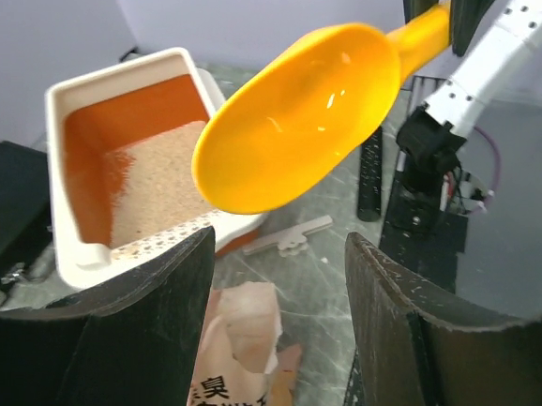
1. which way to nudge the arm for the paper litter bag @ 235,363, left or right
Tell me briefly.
Going by the photo, left.
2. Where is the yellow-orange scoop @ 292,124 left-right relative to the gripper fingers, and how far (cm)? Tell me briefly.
Estimate: 0.4 cm right.
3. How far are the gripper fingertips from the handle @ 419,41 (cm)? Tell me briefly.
The gap is 13.8 cm.
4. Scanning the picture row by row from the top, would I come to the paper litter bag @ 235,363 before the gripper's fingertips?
No.
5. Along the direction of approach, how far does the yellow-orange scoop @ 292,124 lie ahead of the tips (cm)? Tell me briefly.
The yellow-orange scoop @ 292,124: 5.1 cm.
